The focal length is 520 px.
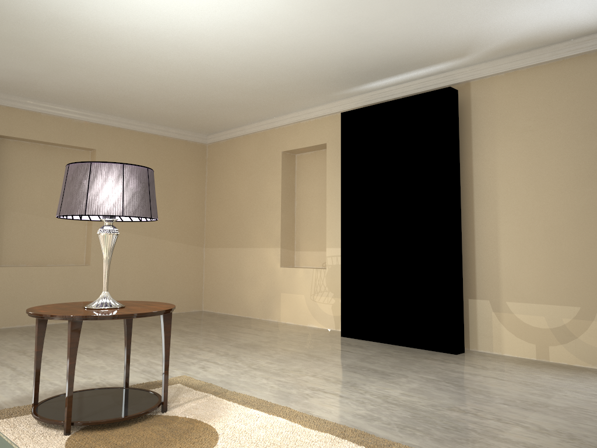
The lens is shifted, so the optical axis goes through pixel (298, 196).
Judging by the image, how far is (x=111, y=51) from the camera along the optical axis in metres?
4.13

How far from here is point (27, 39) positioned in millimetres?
3930

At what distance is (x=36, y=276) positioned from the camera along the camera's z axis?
5417mm

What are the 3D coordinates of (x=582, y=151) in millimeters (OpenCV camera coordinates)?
(2057, -325, 3736)

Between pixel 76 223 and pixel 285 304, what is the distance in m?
2.56

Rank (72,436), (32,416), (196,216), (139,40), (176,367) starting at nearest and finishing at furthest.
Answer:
(72,436)
(32,416)
(176,367)
(139,40)
(196,216)

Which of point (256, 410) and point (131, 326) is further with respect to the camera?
point (131, 326)

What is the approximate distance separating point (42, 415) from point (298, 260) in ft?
12.8

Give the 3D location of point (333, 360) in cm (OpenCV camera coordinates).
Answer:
(25, 120, 377)

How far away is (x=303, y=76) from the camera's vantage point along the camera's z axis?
4685 millimetres

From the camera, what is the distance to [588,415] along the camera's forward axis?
2.52 metres

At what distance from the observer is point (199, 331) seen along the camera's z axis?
5095mm

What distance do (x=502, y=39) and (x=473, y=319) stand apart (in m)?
2.20

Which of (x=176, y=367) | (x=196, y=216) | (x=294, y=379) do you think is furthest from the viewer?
(x=196, y=216)

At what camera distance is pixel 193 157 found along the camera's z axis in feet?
22.7

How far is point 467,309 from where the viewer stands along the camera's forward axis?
4251mm

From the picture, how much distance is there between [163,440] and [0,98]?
14.7 ft

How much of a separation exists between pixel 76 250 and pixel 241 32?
11.4 ft

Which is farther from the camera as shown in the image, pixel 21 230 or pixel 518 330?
pixel 21 230

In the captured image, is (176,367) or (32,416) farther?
(176,367)

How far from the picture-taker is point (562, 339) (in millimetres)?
3727

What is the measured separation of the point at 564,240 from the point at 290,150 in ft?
10.1

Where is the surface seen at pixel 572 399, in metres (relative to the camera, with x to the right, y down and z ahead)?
(1.49, 1.10, 2.80)
